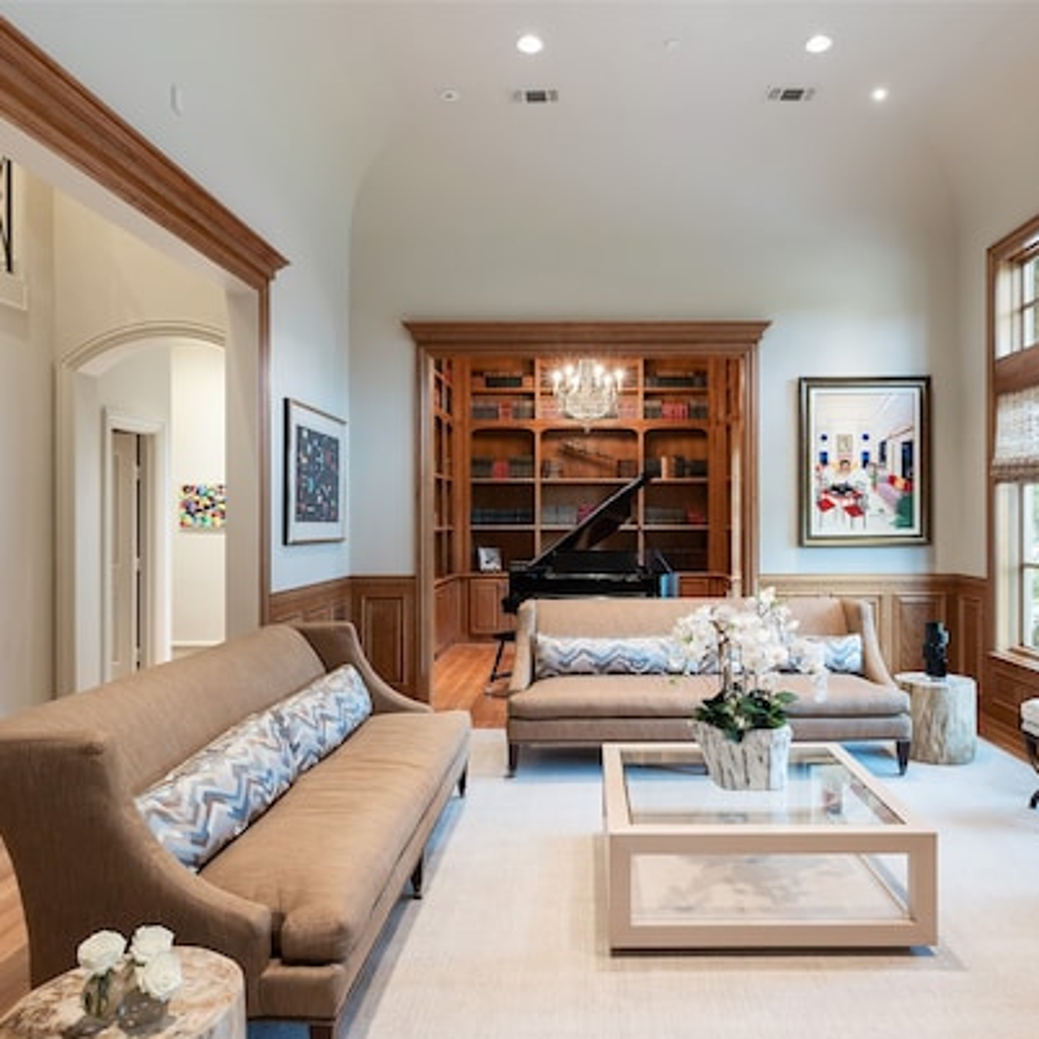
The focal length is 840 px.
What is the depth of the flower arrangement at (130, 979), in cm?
148.7
